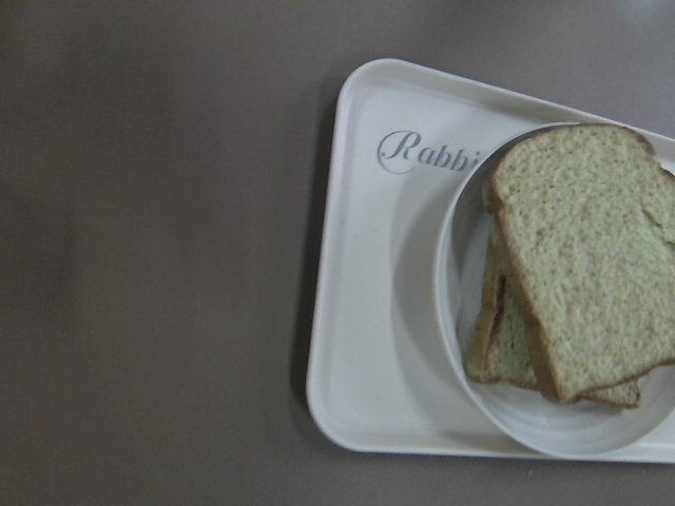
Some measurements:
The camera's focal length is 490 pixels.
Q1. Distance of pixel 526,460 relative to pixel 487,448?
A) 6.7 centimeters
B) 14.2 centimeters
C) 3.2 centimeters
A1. C)

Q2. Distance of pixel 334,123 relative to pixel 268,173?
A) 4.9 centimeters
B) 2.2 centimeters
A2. A)

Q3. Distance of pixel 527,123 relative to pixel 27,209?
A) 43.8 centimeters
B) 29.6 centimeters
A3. B)

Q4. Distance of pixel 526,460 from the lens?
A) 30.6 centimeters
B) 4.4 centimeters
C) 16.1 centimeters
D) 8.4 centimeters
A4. A)

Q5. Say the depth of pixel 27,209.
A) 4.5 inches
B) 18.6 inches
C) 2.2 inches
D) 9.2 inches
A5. D)

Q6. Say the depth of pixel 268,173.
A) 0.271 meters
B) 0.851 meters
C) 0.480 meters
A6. A)

